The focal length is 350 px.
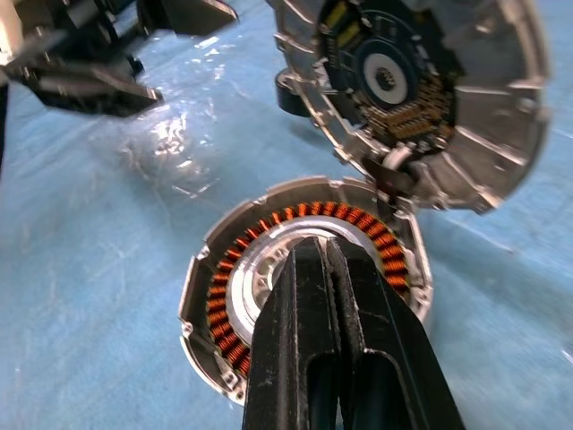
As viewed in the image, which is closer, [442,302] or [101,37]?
[442,302]

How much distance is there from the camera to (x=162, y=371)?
16.1 centimetres

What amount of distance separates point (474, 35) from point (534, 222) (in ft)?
0.354

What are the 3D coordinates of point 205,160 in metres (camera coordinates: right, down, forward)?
(-0.058, -0.042, 0.264)

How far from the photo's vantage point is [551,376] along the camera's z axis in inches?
4.50

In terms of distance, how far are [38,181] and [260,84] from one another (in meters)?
0.238

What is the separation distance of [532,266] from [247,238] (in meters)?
0.113

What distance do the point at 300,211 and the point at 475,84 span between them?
0.079 metres

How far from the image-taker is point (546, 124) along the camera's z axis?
74 millimetres

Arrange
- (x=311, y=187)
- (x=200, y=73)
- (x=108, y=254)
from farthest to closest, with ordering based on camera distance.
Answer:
(x=200, y=73), (x=108, y=254), (x=311, y=187)

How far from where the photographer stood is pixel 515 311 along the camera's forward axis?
130 millimetres

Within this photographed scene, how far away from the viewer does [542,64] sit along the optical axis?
69mm

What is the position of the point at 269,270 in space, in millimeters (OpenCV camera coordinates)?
(-5, 19, 131)

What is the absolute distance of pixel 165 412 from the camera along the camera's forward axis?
149 mm

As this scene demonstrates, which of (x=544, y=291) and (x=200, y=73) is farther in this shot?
(x=200, y=73)

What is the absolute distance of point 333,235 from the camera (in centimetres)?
13.5

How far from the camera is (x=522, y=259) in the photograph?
14.1 cm

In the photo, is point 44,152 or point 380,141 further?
point 44,152

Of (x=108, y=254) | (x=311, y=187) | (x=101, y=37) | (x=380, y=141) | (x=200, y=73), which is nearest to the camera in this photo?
(x=380, y=141)

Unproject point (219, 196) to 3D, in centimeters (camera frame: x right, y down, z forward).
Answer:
(-4.1, -1.3, 23.0)

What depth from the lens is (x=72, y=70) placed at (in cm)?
16.4

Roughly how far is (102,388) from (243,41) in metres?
0.364

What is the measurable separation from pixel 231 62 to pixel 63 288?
0.268 m
